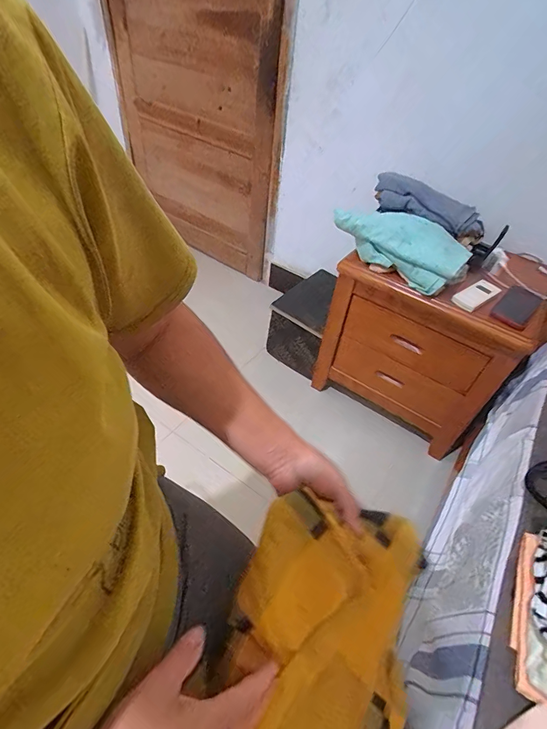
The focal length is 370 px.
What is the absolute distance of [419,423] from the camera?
1109mm

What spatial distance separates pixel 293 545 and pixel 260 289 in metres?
1.435

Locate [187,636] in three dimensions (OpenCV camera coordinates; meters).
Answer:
(-0.069, 0.216, 0.296)

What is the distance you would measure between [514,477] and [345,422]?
0.700 meters

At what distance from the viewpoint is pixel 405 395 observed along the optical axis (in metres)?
1.092

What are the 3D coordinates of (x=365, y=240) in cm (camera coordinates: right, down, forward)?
(22.4, -30.2, 91.3)

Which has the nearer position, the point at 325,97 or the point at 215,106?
the point at 325,97

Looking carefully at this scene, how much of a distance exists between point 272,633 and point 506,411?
2.416ft

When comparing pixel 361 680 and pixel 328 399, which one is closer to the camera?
pixel 361 680

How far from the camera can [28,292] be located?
0.508ft

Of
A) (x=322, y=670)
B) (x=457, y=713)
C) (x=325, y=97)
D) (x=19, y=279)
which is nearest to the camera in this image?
(x=19, y=279)

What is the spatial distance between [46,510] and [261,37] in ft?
4.898

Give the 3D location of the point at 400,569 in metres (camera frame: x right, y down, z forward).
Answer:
(0.127, 0.205, 0.373)

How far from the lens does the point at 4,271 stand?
0.480 feet

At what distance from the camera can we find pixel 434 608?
58.5 centimetres

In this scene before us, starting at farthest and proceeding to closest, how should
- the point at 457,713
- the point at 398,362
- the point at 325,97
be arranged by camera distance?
the point at 325,97, the point at 398,362, the point at 457,713

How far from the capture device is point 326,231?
142.4 centimetres

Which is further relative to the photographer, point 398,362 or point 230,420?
point 398,362

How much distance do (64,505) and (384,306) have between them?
0.915 metres

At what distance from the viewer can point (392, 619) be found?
0.371 metres

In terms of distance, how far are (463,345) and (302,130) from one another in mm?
1004

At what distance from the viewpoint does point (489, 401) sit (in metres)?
0.967

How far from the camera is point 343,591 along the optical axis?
0.359 m
